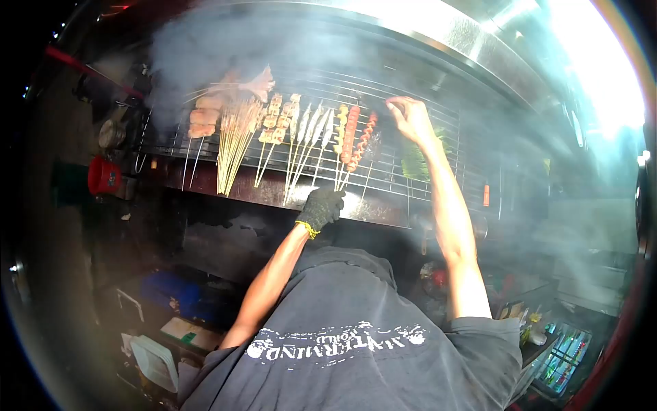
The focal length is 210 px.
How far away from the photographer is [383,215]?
75.8 cm

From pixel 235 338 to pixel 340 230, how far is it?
1234mm

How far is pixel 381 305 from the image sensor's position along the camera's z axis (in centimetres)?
34.4

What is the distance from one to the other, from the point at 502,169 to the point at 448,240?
53.0 cm

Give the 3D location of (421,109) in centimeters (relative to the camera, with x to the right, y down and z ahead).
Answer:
(19.8, -20.8, 38.8)

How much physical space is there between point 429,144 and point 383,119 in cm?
22.4

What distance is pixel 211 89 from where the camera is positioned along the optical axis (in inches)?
19.77

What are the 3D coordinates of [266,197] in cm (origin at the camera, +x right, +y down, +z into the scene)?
(-21.5, -3.1, 70.4)

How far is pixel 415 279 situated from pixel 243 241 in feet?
4.548

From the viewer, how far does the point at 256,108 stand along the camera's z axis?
0.530m

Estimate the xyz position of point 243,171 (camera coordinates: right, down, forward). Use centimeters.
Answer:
(-30.8, -12.5, 70.6)

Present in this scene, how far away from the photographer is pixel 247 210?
135.3cm

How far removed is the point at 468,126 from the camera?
60.1 cm

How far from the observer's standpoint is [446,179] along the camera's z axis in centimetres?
38.8

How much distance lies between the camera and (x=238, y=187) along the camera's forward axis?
70.4 centimetres

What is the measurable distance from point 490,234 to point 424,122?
69.5 cm

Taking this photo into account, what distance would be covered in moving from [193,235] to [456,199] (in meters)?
1.558

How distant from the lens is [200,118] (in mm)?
509
